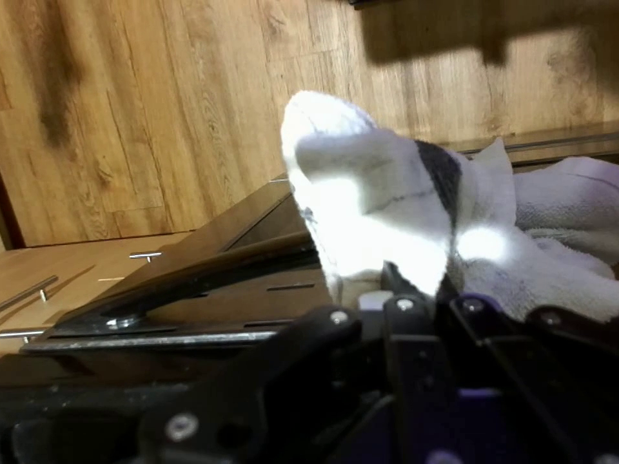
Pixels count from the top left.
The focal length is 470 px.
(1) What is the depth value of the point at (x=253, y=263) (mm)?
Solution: 320
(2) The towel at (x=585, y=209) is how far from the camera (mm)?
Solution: 197
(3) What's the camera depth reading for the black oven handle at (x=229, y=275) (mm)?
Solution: 327
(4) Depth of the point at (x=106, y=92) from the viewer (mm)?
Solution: 1199
